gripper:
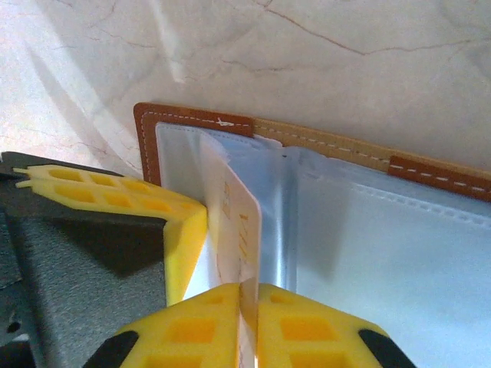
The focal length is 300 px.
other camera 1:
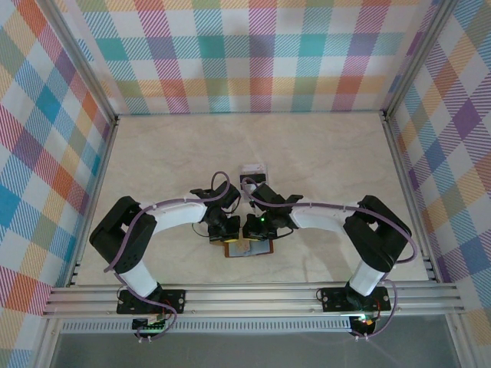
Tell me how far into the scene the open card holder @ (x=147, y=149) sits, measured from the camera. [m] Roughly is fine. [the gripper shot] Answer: approx. 0.13 meters
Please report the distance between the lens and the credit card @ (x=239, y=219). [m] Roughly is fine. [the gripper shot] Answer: approx. 0.09 meters
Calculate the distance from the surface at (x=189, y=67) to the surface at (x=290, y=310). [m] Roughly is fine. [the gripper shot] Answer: approx. 0.09 meters
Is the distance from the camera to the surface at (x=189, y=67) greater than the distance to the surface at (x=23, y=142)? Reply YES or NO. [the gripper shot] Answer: NO
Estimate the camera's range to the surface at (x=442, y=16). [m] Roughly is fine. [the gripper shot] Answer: approx. 0.06 meters
